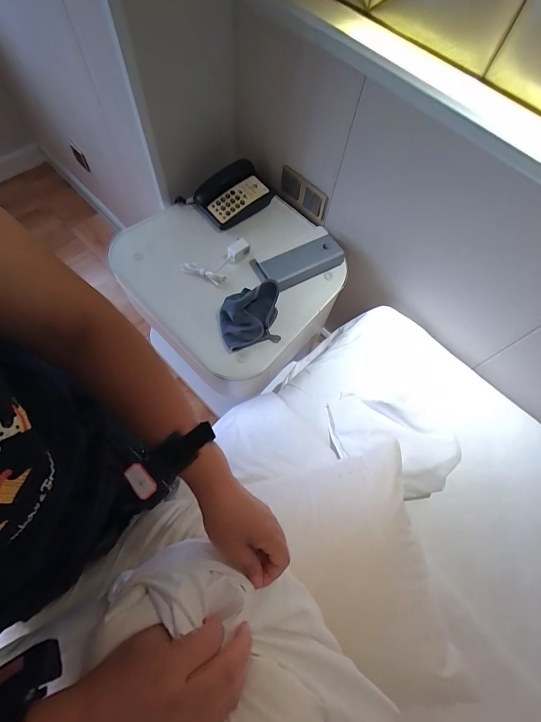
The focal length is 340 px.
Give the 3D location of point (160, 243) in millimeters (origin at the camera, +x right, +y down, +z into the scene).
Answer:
(-332, -352, 1021)

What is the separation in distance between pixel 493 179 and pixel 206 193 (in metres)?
0.736

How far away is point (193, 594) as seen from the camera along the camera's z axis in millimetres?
333

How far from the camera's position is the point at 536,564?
73.2 centimetres

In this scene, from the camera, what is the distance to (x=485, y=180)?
730 millimetres

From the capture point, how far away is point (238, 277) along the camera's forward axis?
0.974m

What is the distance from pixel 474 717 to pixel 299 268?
98.0 cm

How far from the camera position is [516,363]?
86.4 cm

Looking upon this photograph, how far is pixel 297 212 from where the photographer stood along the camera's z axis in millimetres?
1066

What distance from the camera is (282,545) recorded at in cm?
37.7

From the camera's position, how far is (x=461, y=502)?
31.16 inches

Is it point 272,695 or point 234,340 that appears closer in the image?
point 272,695

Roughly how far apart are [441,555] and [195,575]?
633mm

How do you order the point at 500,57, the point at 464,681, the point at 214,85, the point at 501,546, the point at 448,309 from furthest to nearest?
1. the point at 448,309
2. the point at 214,85
3. the point at 501,546
4. the point at 500,57
5. the point at 464,681

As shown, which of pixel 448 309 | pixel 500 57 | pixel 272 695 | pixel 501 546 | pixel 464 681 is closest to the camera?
pixel 272 695

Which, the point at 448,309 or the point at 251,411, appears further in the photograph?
the point at 448,309

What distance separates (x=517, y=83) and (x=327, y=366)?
0.680 meters

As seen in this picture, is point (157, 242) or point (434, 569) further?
point (157, 242)

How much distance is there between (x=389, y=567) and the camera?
1.842ft

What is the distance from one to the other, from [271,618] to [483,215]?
2.972 ft

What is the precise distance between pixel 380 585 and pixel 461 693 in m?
0.221

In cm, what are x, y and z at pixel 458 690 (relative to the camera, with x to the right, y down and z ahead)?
(30.4, 53.1, 54.8)

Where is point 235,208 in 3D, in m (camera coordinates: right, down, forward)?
(-0.104, -0.451, 1.008)
